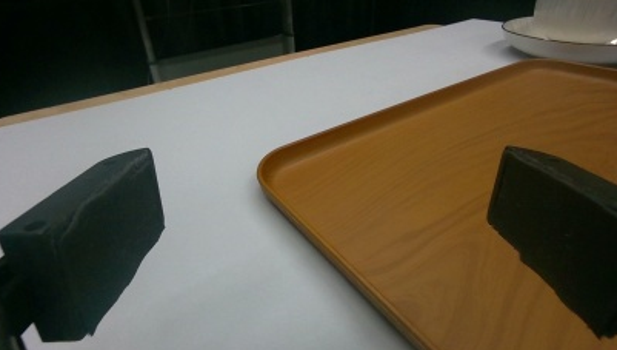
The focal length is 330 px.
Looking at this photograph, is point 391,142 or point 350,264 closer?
point 350,264

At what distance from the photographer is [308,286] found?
0.155 m

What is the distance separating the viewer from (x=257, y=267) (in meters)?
0.165

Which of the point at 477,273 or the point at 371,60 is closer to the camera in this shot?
the point at 477,273

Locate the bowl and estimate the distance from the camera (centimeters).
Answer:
[585, 14], 39.0 centimeters

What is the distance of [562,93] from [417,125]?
0.168 meters

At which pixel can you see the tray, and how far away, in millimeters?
[439,202], 198 millimeters

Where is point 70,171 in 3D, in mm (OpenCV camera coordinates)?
(-180, -2, 245)

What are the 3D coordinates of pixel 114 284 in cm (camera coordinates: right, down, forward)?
(-3.8, 2.2, 6.5)

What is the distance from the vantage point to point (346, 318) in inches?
5.53

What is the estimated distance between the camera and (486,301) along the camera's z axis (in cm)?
14.3

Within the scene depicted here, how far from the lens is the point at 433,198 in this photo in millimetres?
202

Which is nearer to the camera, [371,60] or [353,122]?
[353,122]

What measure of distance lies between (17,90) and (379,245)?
6.066ft

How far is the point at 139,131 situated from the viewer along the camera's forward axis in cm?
29.8

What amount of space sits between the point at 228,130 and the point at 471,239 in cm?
21.0

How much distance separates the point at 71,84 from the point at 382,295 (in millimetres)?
1790

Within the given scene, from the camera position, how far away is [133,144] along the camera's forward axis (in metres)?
0.279

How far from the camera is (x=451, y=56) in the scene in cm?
45.9
